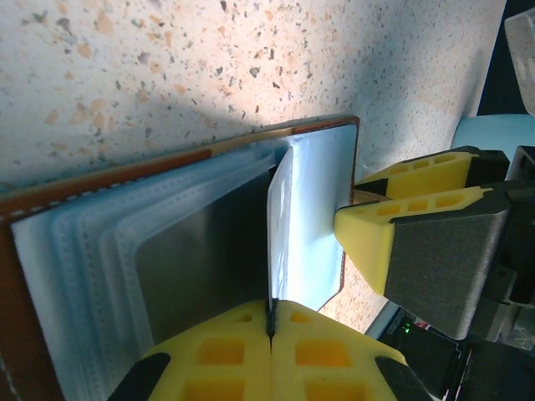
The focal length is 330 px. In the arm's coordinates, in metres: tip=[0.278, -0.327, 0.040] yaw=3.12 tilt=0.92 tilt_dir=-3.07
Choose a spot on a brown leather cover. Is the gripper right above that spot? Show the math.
Brown leather cover: at (27, 375)
Spot straight below the gripper: (214, 287)
Error right in the picture ≈ -0.051 m
Error up in the picture ≈ 0.007 m (measured in the arm's xy plane; from this camera angle, the point appears below the landing spot)
Picture right, in the arm's axes = (cos(yaw), sin(yaw)) = (cos(3.12), sin(3.12)) = (-1.000, 0.022)
Picture up, in the arm's axes = (-sin(yaw), cos(yaw)) = (-0.022, -1.000)
Move = error right × picture right + error up × picture up = -0.051 × (-1.000, 0.022) + 0.007 × (-0.022, -1.000) = (0.051, -0.008) m
Goal = tip + move = (0.278, -0.327) + (0.051, -0.008) = (0.329, -0.335) m
Length of the move = √(0.051² + (-0.008)²) = 0.052 m
Lined up (within 0.02 m)? 0.052 ≥ 0.02, so no
